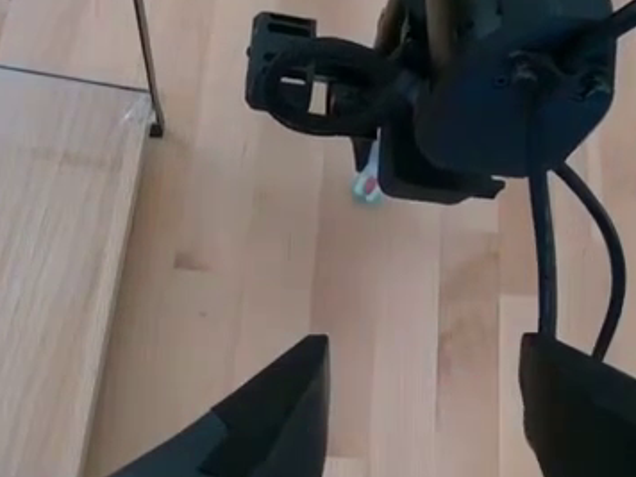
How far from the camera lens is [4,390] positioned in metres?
0.324

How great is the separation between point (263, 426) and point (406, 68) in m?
0.228

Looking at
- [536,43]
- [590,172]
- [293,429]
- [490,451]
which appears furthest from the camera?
[590,172]

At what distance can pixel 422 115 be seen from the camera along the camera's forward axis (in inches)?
8.15

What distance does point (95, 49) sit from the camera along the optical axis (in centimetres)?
44.2

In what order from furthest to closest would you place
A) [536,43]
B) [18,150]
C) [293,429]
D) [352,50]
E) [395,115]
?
[18,150]
[352,50]
[395,115]
[536,43]
[293,429]

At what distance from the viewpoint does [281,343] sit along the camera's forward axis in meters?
0.396

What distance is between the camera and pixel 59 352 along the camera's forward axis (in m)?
0.333

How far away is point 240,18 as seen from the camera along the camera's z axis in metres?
0.467

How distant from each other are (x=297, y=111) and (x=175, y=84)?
0.586ft

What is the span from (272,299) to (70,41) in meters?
0.238

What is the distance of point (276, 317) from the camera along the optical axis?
401 millimetres

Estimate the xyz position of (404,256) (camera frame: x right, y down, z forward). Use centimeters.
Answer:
(6.4, 1.3, 42.7)

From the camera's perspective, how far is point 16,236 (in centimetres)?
34.9

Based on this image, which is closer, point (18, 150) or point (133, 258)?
point (18, 150)

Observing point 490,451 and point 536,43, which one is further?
point 490,451

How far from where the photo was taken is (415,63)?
266 millimetres

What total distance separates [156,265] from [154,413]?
0.097 meters

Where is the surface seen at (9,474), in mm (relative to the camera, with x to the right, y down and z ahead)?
(-161, 124, 312)

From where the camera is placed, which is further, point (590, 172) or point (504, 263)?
point (590, 172)

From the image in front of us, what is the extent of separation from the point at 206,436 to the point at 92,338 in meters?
0.295

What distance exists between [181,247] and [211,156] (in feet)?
0.234

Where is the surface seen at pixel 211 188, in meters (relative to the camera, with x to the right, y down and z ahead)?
(-0.074, -0.035, 0.422)
